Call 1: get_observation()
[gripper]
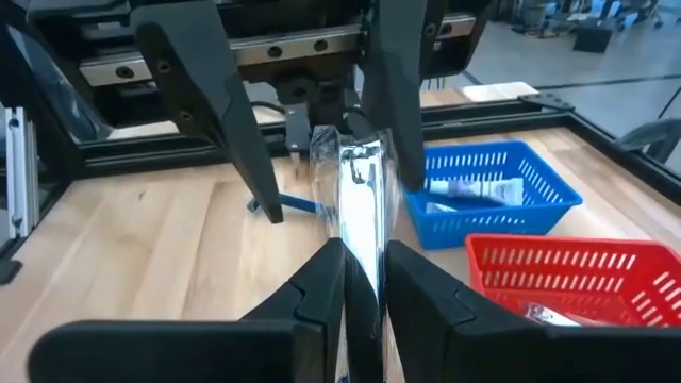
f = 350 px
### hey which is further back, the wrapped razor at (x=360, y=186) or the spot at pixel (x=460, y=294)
the wrapped razor at (x=360, y=186)

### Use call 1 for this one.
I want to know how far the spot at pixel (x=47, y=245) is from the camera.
37.2cm

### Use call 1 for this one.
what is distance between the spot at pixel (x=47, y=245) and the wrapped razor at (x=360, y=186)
42.2cm

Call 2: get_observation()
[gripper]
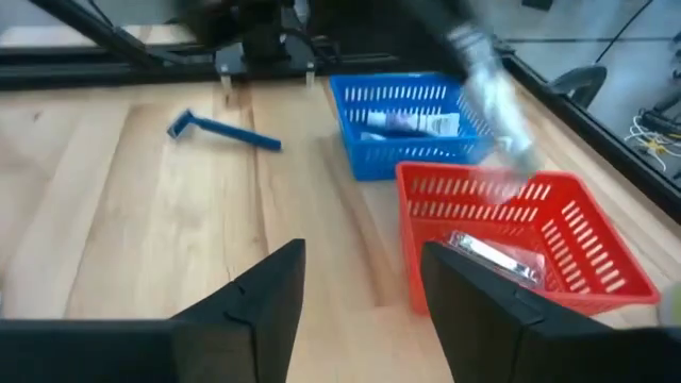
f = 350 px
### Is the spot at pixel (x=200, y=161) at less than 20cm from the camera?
no

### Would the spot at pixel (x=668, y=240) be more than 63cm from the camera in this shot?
no

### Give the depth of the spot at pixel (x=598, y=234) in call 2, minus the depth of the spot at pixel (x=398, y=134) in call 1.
13.0cm

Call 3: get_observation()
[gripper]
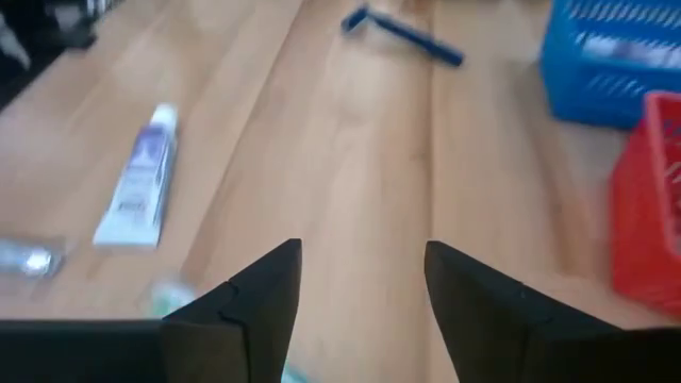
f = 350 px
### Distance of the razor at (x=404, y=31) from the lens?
30.7cm

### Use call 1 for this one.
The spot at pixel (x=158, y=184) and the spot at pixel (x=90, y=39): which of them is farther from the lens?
the spot at pixel (x=158, y=184)

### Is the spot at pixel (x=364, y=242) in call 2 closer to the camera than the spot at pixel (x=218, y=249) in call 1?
yes

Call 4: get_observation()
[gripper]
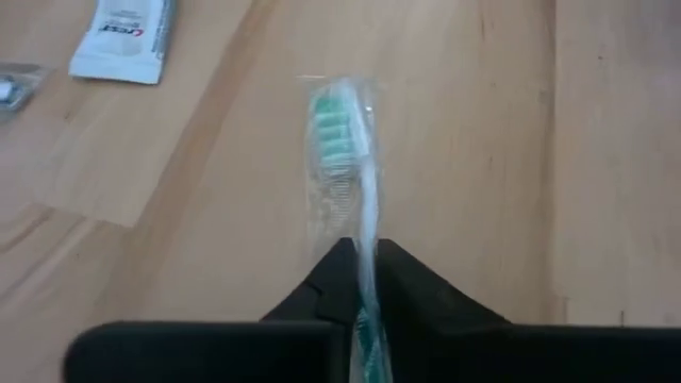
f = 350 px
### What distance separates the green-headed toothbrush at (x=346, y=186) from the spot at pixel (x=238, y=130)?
4.4cm

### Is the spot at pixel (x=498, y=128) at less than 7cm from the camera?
no

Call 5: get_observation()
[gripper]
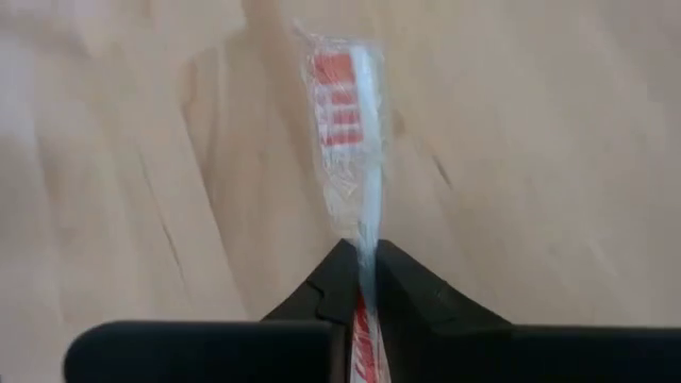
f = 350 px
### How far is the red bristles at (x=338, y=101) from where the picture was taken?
12.1cm

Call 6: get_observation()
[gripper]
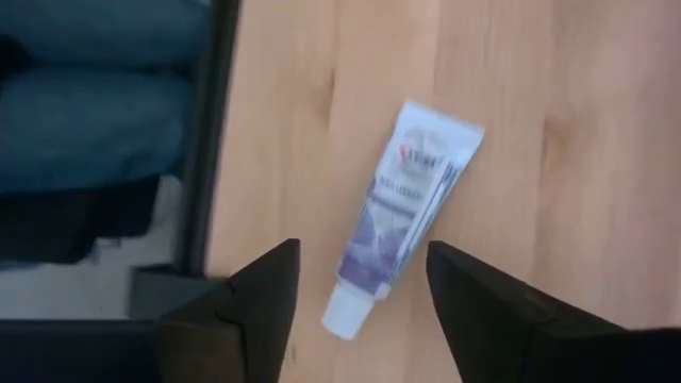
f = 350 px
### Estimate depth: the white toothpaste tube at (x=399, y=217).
13.9cm

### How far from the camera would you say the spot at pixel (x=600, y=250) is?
13.2cm

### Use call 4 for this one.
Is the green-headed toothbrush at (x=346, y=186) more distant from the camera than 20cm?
no

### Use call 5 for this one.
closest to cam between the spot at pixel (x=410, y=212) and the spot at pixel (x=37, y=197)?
the spot at pixel (x=410, y=212)

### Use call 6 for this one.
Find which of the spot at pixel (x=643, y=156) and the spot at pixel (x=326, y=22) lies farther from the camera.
the spot at pixel (x=326, y=22)

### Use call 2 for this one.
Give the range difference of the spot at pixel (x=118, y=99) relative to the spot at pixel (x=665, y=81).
-211.6cm

